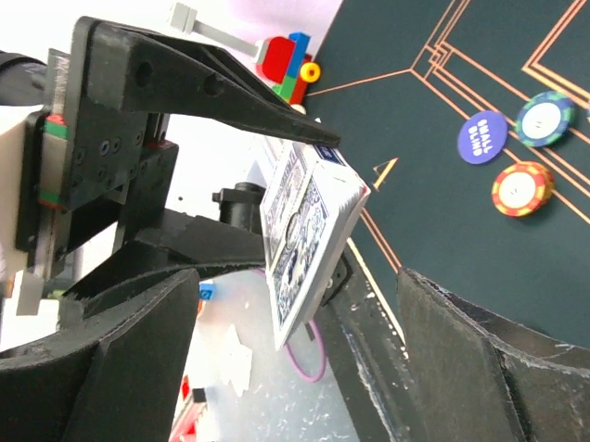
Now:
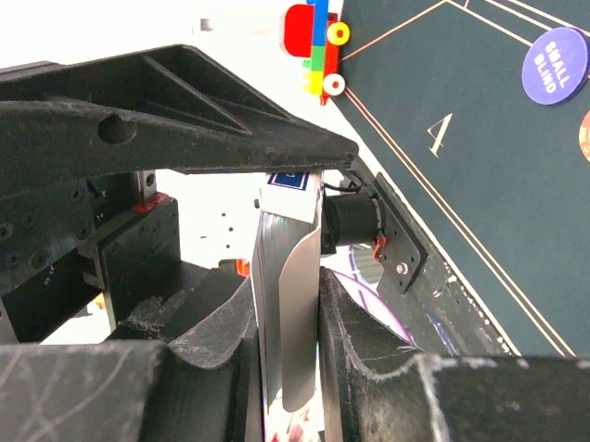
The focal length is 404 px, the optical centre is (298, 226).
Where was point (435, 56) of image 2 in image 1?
[392, 110]
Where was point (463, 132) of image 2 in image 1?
[403, 174]
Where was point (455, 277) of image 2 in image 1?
[373, 294]
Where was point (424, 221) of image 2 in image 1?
[354, 244]
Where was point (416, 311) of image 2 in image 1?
[331, 323]
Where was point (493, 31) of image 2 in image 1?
[442, 102]
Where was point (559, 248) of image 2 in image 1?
[463, 274]
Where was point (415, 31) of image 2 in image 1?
[378, 87]
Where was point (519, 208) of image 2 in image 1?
[437, 240]
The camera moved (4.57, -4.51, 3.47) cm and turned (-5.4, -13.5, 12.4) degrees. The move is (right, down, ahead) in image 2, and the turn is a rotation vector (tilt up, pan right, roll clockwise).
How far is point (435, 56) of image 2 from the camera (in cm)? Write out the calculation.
Same point in image 1: (392, 110)
Lens distortion: small
Corrected for the turn = (392, 110) rotated by (5.4, 13.5, -12.4) degrees = (469, 25)
Parallax in x = 469 − 435 = 34 px
Pixels from centre = 469 − 298 = 171 px
Depth = (focal length × move right − pixels from centre × move ahead) ÷ parallax = (404 × 4.57 − 171 × 3.47) ÷ 34 = (1846.28 − 593.37) ÷ 34 = 1252.91 ÷ 34 = 36.9 cm
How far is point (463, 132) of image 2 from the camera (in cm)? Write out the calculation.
Same point in image 1: (403, 174)
Lens distortion: small
Corrected for the turn = (403, 174) rotated by (5.4, 13.5, -12.4) degrees = (496, 93)
Parallax in y = 93 − 132 = -39 px
Pixels from centre = 93 − 226 = -133 px
Depth = (focal length × move down − pixels from centre × move ahead) ÷ parallax = (404 × (-4.51) − (-133) × 3.47) ÷ (-39) = (-1822.04 − (-461.51)) ÷ (-39) = -1360.53 ÷ (-39) = 34.9 cm
